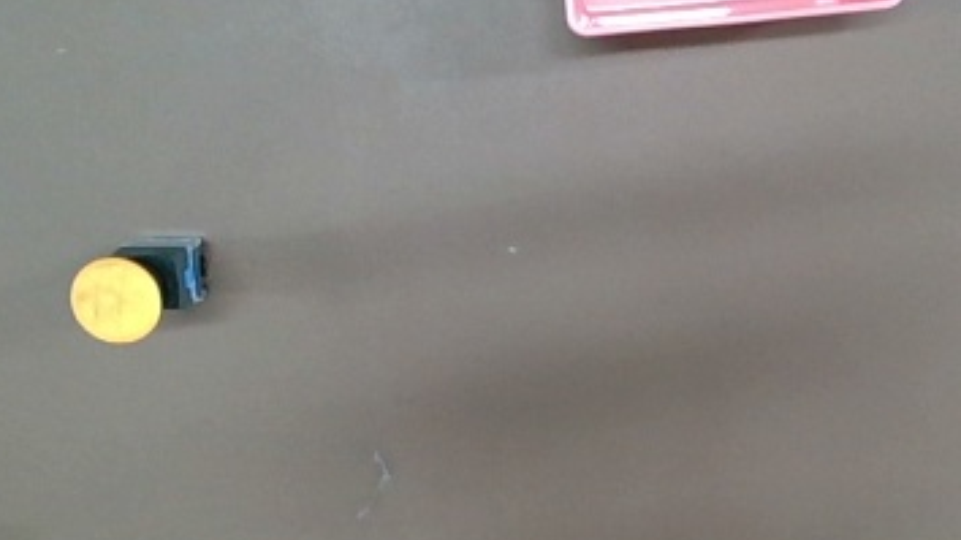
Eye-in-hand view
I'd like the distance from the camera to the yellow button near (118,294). 0.461 metres
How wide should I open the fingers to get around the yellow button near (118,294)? 0.039 metres
